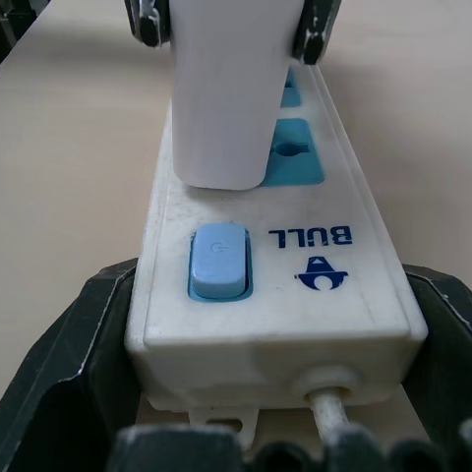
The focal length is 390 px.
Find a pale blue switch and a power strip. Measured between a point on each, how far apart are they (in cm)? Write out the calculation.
Pale blue switch: pixel (218, 248), depth ≈ 8.0 cm
Power strip: pixel (325, 317), depth ≈ 7.1 cm
Offset across the image ≈ 2.4 cm
Depth offset = 8.0 - 7.1 = 0.9 cm
Straight-line distance = sqrt(offset across the image^2 + depth offset^2) = sqrt(2.4^2 + 0.9^2) = 2.6 cm
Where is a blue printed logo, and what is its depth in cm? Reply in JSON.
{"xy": [319, 267], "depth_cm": 8.0}
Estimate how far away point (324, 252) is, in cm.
8.3
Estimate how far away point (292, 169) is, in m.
0.104
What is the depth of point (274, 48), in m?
0.075
